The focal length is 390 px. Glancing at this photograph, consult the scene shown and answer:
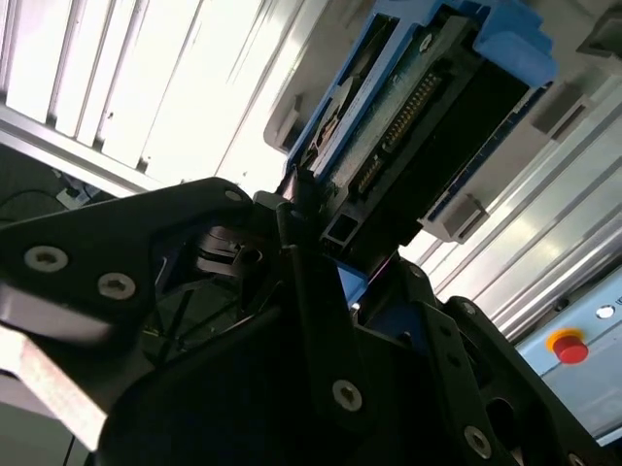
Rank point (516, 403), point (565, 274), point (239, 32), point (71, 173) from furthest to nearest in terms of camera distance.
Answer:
point (565, 274) > point (71, 173) > point (239, 32) > point (516, 403)

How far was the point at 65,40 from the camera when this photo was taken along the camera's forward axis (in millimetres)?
292

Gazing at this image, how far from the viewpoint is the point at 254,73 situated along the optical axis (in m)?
0.30

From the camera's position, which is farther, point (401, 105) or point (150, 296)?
point (401, 105)

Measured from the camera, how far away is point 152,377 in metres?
0.06

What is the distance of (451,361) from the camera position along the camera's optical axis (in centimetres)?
8.6

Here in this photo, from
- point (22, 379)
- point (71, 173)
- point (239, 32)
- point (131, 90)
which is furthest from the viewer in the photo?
point (71, 173)

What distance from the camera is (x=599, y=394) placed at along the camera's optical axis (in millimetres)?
454

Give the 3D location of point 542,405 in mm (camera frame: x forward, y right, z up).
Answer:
(91, 56, -42)

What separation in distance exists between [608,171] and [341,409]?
392mm

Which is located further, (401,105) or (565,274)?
(565,274)

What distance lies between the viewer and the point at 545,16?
10.54 inches

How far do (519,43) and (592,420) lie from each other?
1.892 ft

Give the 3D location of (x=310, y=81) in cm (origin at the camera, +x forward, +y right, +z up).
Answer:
(29.6, 0.1, 11.6)

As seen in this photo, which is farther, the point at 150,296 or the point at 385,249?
the point at 385,249

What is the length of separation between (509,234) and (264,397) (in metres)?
0.37

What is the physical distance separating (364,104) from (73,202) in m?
1.42

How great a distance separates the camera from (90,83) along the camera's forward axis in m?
0.31

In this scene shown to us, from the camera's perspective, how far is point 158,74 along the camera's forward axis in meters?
0.30

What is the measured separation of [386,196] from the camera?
0.362 ft

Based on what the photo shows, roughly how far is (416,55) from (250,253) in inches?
2.91

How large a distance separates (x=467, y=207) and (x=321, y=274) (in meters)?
0.29

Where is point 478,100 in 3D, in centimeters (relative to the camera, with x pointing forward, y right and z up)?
(9.6, 4.2, 3.3)
